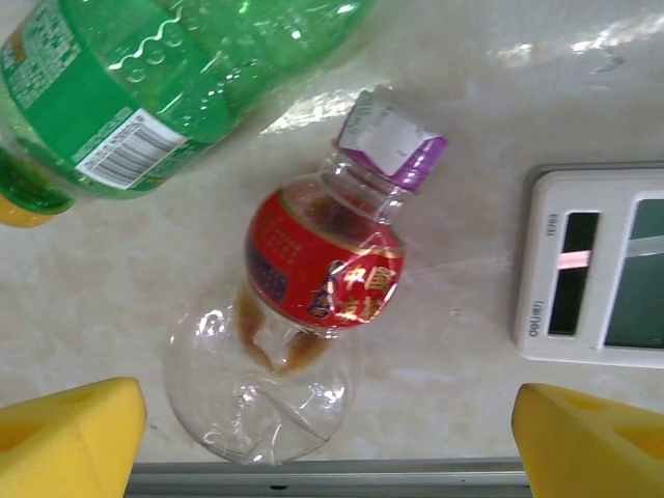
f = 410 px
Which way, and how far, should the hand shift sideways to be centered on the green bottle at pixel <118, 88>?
left by 2.2 in
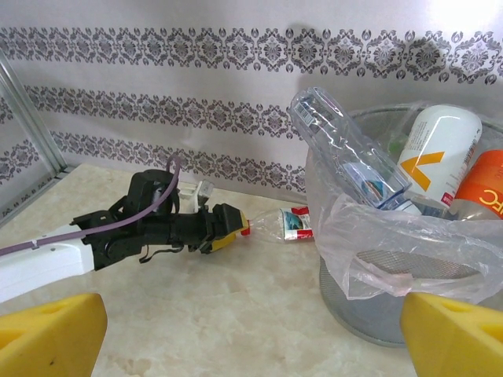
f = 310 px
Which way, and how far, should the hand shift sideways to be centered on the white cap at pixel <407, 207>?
right by 5.9 in
